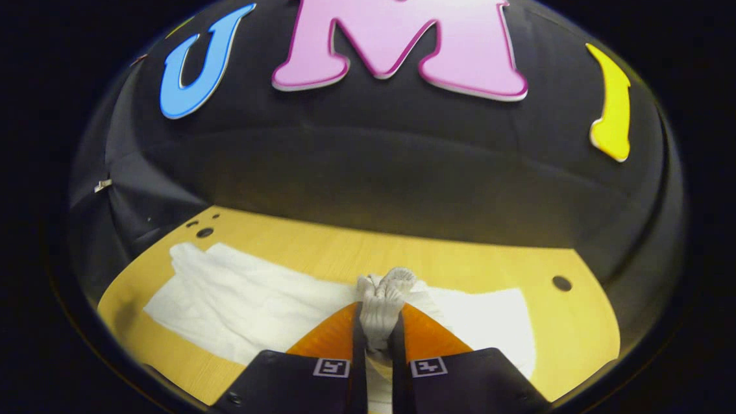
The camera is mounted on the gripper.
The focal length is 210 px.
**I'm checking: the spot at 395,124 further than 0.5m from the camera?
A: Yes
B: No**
B

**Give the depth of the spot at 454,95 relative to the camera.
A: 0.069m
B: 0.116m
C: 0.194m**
C

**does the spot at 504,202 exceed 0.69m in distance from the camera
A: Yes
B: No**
B

